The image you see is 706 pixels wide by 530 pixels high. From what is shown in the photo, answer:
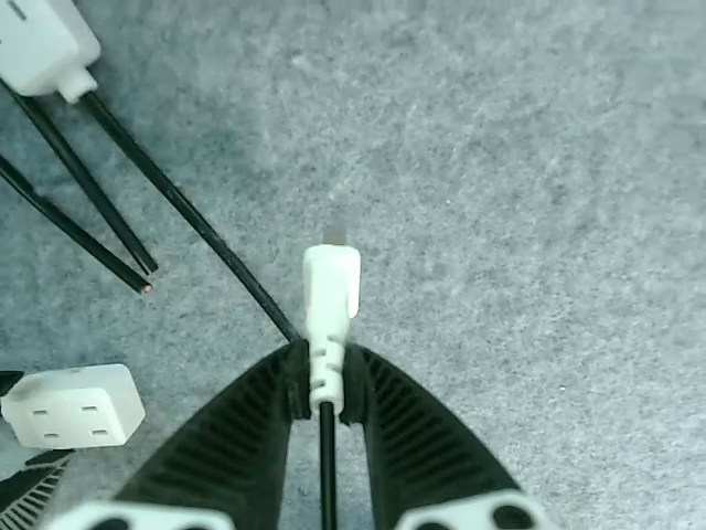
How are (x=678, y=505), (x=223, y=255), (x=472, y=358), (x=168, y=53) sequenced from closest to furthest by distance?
(x=168, y=53) → (x=223, y=255) → (x=472, y=358) → (x=678, y=505)

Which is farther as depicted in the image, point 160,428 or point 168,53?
point 160,428

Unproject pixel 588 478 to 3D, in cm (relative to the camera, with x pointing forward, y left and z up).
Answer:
(23.4, -10.4, -10.0)

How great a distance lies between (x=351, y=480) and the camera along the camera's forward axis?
23.6 cm

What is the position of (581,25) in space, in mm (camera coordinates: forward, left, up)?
(165, -71, 80)

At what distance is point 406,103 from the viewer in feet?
0.57

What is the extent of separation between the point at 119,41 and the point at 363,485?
209 mm

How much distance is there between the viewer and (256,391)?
0.11 m

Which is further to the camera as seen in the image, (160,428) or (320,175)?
(160,428)

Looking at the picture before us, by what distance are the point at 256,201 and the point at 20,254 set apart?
9.6cm

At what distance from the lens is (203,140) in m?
0.18

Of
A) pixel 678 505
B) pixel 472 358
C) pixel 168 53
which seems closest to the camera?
pixel 168 53

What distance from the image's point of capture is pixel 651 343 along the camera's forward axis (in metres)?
0.21

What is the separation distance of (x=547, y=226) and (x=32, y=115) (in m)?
0.19

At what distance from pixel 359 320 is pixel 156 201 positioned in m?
0.09

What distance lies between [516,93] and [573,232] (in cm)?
5.7

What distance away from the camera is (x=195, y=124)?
0.18m

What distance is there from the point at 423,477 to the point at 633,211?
14.8 cm

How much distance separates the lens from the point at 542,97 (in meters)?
0.17

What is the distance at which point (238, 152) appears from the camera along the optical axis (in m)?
0.18

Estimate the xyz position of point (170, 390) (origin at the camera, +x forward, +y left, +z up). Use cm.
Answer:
(21.8, 8.6, -5.4)

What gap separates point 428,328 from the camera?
20.6 centimetres

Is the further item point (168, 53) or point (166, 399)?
point (166, 399)
